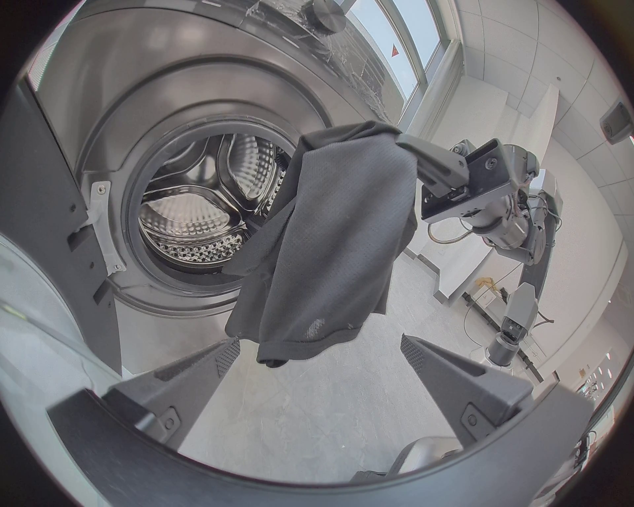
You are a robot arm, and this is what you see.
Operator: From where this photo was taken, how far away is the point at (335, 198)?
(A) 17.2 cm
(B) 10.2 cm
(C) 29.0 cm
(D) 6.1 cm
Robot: (B) 10.2 cm
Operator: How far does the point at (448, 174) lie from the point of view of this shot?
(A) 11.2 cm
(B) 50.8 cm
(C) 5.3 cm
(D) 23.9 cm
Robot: (A) 11.2 cm
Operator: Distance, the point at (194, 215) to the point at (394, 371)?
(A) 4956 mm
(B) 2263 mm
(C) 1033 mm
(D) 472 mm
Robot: (C) 1033 mm
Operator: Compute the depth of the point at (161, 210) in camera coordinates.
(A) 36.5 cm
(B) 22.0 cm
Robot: (A) 36.5 cm
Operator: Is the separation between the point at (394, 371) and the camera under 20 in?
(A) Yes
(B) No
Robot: (B) No
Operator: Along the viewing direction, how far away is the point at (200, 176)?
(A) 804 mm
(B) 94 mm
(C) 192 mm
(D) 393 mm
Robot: (D) 393 mm
